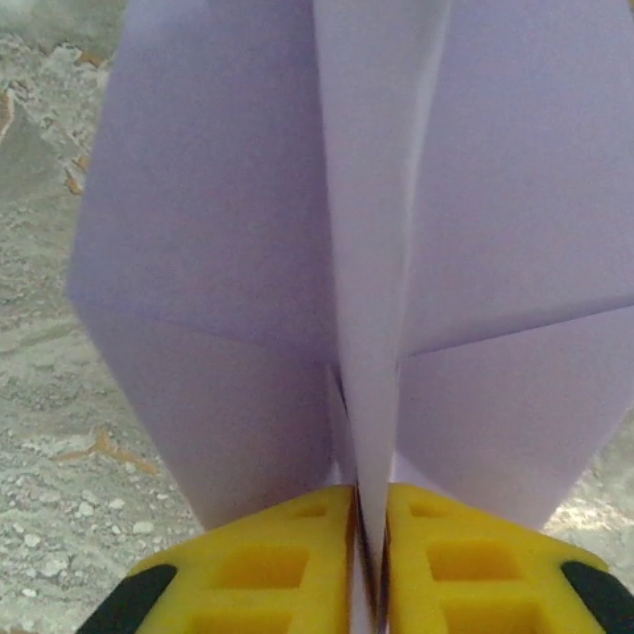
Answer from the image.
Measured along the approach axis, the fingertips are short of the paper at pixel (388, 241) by 0.018 m.
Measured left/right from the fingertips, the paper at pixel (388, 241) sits 0.004 m right.
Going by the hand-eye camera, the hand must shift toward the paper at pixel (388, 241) up.
